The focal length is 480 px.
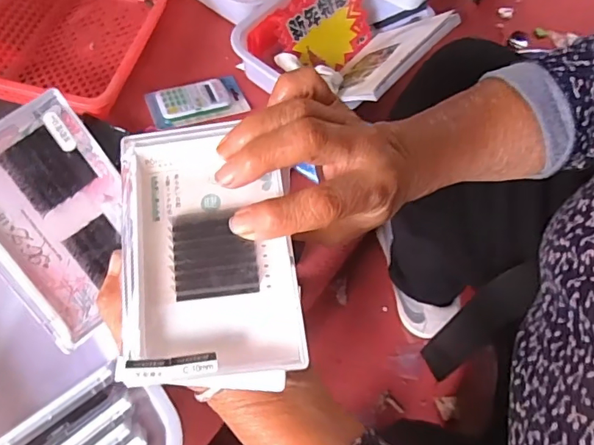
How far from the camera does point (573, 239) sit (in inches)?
11.82

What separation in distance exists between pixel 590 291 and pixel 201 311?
19.4cm

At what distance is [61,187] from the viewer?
0.816 ft

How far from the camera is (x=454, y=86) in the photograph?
0.487 metres

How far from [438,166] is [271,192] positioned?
0.130 meters

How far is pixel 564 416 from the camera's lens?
0.255m

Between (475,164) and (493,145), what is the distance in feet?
0.056

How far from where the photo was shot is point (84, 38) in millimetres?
716

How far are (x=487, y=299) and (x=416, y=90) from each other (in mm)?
210

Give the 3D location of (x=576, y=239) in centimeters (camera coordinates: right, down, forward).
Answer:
(15.3, 0.8, 29.8)

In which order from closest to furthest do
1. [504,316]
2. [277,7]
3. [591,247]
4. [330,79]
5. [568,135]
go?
1. [591,247]
2. [568,135]
3. [504,316]
4. [330,79]
5. [277,7]

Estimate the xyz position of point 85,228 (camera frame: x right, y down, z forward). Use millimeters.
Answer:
(-121, 4, 262)

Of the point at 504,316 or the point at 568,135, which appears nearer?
the point at 568,135

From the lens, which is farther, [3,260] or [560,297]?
[560,297]

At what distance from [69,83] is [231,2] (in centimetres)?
27.5

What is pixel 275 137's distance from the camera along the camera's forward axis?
21.9cm

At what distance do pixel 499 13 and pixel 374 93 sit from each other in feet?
2.520

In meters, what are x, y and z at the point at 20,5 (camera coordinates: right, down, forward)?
(-0.429, -0.336, 0.672)

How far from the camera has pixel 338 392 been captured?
70.8cm

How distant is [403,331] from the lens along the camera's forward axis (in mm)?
776

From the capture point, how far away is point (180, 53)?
0.742m

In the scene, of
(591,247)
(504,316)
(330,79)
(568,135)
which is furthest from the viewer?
(330,79)

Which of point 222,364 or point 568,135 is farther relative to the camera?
point 568,135
